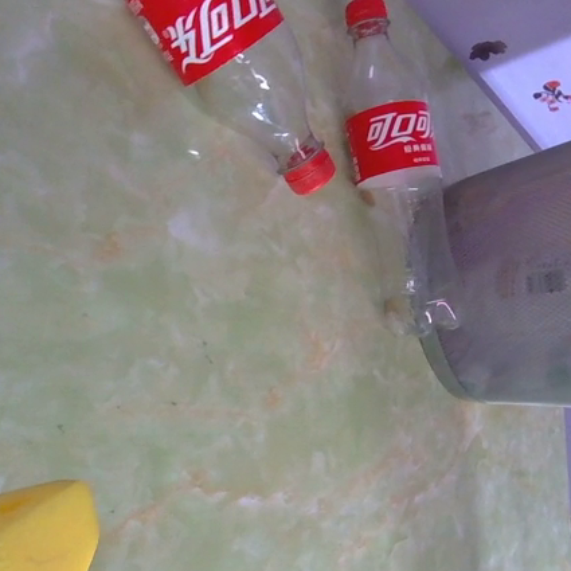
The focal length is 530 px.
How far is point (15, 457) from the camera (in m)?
0.199
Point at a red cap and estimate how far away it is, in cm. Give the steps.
Position in the image: (316, 171)
Edges: (292, 187), (332, 160)
Span in the image = √((332 - 292)² + (187 - 160)²) = 48 px
Physical span ≈ 2.8 cm
Depth = focal length · physical span / span in the image = 530 · 2.8 / 48 = 30.9 cm
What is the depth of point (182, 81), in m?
0.266
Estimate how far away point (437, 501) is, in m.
0.439
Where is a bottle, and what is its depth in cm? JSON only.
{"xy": [230, 35], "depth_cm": 24.4}
